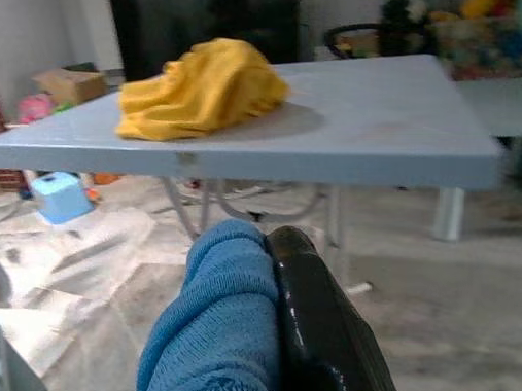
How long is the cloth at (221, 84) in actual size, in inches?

9.2 inches

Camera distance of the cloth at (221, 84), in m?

0.565 metres

